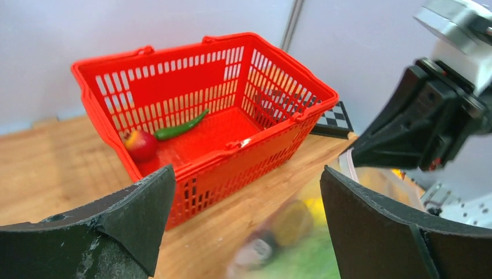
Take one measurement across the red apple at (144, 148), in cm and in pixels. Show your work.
Actual size ≈ 7.4 cm
Edges: (130, 134), (153, 157)
Size in the image = √((153 - 130)² + (157 - 134)²) = 33 px
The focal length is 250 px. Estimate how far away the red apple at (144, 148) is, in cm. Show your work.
Depth = focal length × actual size / size in the image = 250 × 7.4 / 33 = 56.1 cm
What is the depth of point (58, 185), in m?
0.539
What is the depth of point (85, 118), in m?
0.675
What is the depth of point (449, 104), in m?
0.203
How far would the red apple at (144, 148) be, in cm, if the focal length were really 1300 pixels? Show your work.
Depth = focal length × actual size / size in the image = 1300 × 7.4 / 33 = 291.5 cm
